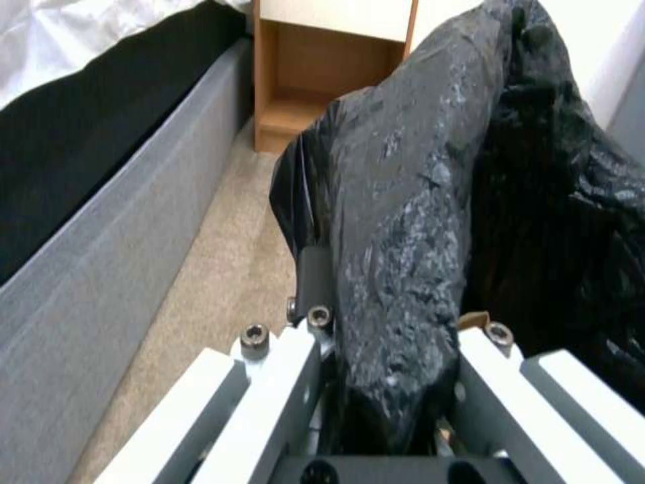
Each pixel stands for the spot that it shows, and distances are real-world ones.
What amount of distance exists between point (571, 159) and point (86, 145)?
480 millimetres

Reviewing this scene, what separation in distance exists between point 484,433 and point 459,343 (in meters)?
0.017

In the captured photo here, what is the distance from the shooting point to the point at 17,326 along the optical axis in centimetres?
29.8

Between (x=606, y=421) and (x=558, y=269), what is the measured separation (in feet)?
0.497

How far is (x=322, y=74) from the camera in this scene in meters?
1.169

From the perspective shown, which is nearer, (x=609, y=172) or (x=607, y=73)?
(x=609, y=172)

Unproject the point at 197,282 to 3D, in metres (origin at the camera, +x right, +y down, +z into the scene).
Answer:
(-0.236, 0.059, 0.618)

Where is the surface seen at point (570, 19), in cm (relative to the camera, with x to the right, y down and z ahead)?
(80.3, -53.6, 105.9)

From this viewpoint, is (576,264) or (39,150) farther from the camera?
(39,150)

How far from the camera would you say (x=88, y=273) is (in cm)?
37.6

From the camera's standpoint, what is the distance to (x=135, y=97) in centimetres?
49.5

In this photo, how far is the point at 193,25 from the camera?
0.682 meters

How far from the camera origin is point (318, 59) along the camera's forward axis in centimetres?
114.9

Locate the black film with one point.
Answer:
[403, 222]

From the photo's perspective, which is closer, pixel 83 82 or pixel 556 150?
pixel 556 150

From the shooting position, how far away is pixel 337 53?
113.5 cm

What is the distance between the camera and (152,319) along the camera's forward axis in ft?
1.775

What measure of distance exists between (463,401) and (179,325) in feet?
1.792
